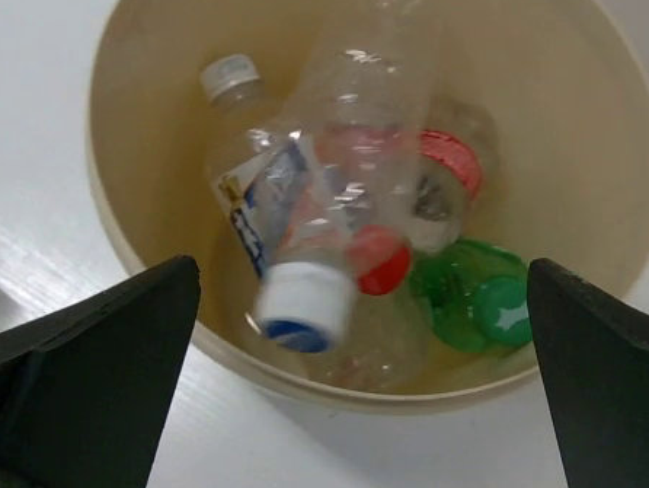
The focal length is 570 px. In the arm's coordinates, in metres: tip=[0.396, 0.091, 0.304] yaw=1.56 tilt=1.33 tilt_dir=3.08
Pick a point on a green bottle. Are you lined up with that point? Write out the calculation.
Green bottle: at (472, 287)
Where the gripper would land if lowered straight down: (301, 398)
Error right in the picture ≈ 0.076 m
Error up in the picture ≈ 0.038 m
Picture right, in the arm's axes = (cos(yaw), sin(yaw)) = (cos(1.56), sin(1.56)) = (0.011, 1.000)
Picture up, in the arm's axes = (-sin(yaw), cos(yaw)) = (-1.000, 0.011)
Move = error right · picture right + error up · picture up = 0.076 · (0.011, 1.000) + 0.038 · (-1.000, 0.011) = (-0.037, 0.076) m
Target = tip + move = (0.396, 0.091) + (-0.037, 0.076) = (0.359, 0.167) m
Length of the move = √((-0.037)² + 0.076²) = 0.085 m
Lined up (within 0.02 m)? 0.085 ≥ 0.02, so no
